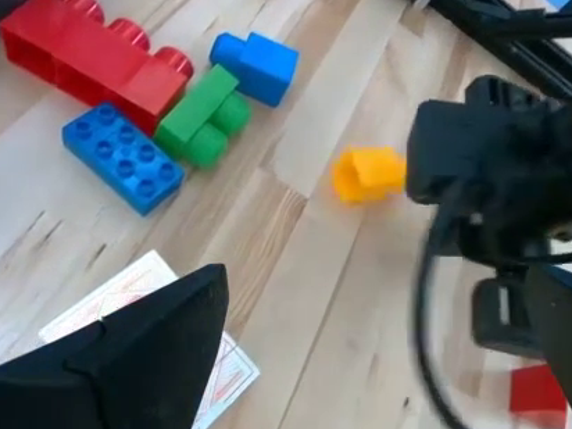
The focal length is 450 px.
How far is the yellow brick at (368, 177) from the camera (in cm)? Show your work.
Physical size ≈ 4.2 cm
Edge pixels: (367, 147), (369, 201)
Size in the image = sqrt((369 - 367)^2 + (201 - 147)^2) = 54 px
Distance = focal length * physical size / size in the image = 450 * 4.2 / 54 = 35.0 cm
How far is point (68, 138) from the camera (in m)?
0.25
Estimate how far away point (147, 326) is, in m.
0.07
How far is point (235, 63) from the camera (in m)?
0.31
